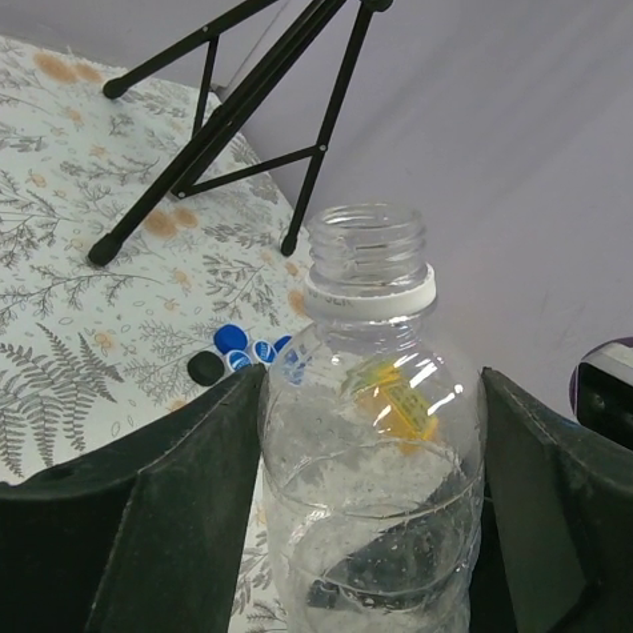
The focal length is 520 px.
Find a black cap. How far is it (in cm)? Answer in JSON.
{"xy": [207, 369], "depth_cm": 44.6}
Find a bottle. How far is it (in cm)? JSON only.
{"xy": [372, 432], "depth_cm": 12.1}
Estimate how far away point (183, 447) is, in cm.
8.8
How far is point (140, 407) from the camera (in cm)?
39.3
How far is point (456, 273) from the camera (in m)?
0.697
